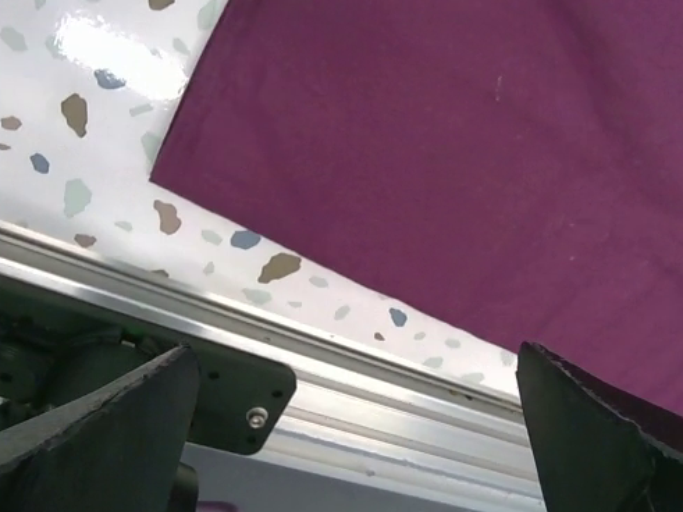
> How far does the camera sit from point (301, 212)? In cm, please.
29.4 cm
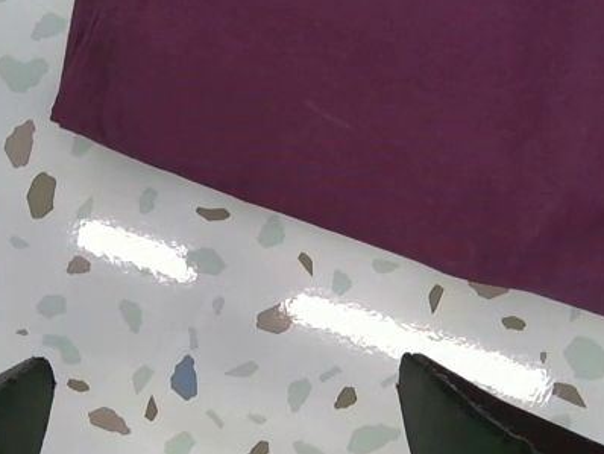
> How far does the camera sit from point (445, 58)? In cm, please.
23.4 cm
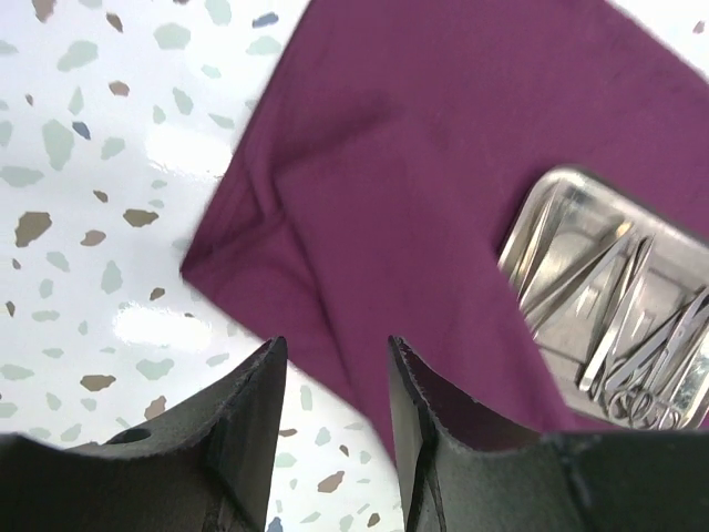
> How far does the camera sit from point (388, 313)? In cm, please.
29.7 cm
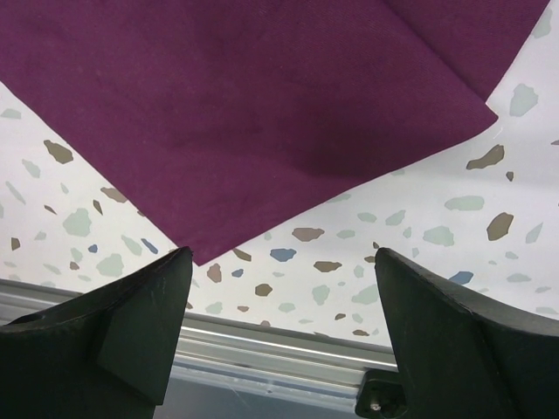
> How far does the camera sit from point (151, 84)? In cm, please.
18.5 cm
